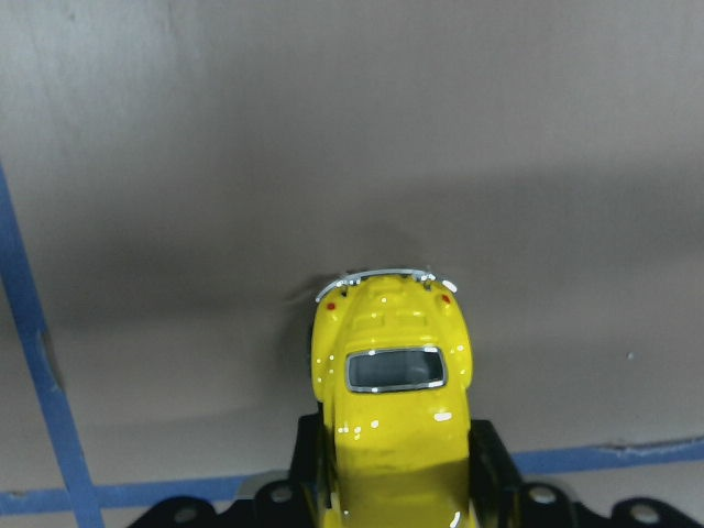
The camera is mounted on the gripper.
| pixel [516, 426] z-depth (cm) | 18 |
| pixel [169, 175] camera range (cm) | 15 |
| distance pixel [686, 413] to pixel [429, 406] (cm) | 11 |
| straight-line distance pixel [516, 426] to pixel [117, 256] (cm) | 14 |
